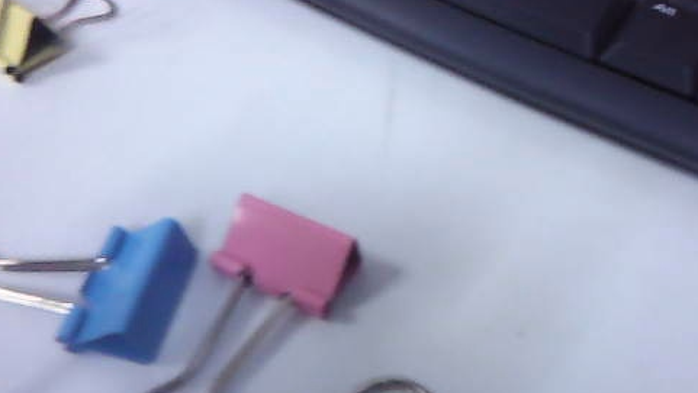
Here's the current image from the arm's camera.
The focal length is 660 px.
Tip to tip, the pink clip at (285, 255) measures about 1.0 inches.
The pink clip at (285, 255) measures 0.6 inches across.
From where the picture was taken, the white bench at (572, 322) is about 5.2 inches away.
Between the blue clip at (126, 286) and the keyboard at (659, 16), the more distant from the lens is the keyboard.
